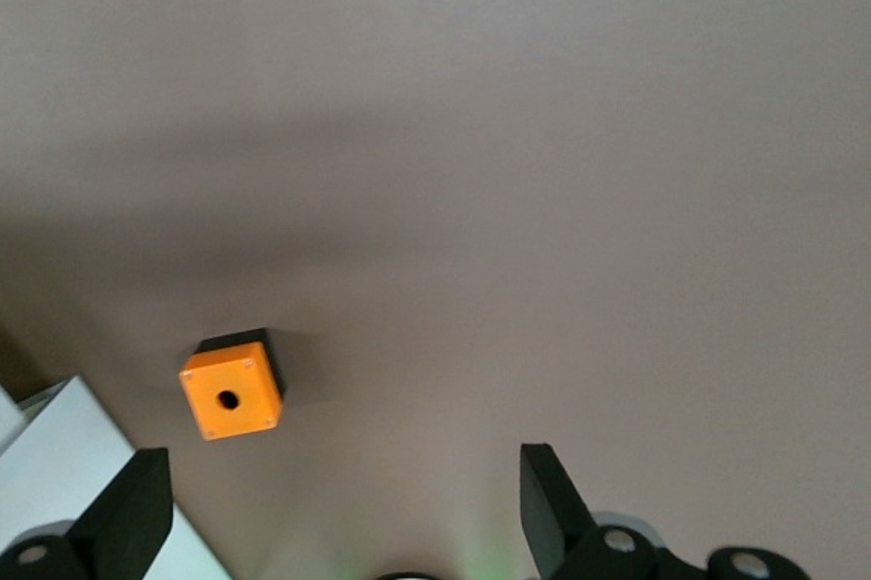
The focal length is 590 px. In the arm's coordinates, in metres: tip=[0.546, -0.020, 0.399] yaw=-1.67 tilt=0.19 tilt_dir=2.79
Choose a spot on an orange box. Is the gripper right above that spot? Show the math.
Orange box: at (230, 380)
Going straight down, the gripper lands at: (389, 174)
Error right in the image ≈ -0.146 m
Error up in the image ≈ -0.180 m
Image right, in the arm's axes = (cos(yaw), sin(yaw)) = (cos(-1.67), sin(-1.67)) = (-0.099, -0.995)
Image up, in the arm's axes = (-sin(yaw), cos(yaw)) = (0.995, -0.099)
Move = error right · image right + error up · image up = -0.146 · (-0.099, -0.995) + (-0.180) · (0.995, -0.099) = (-0.165, 0.163) m
New position = tip + move = (0.546, -0.020) + (-0.165, 0.163) = (0.381, 0.143) m
Distance to move = √((-0.165)² + 0.163²) = 0.232 m
Lined up (within 0.02 m)? 0.232 ≥ 0.02, so no
